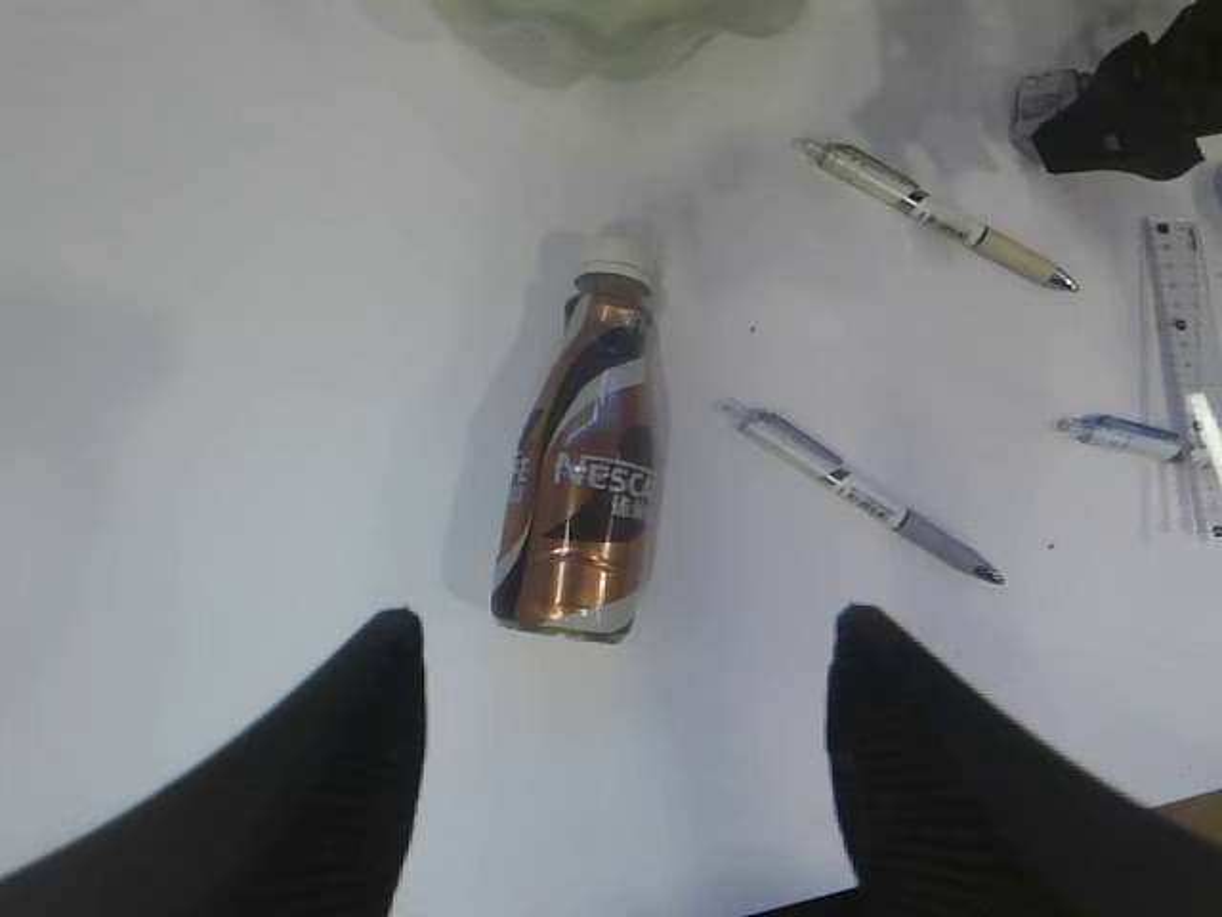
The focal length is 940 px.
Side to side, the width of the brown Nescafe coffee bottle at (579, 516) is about 51 mm.
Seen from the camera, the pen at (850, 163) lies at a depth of 439 mm.
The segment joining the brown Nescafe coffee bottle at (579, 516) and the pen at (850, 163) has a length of 217 mm.
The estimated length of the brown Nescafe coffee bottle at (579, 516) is 168 mm.
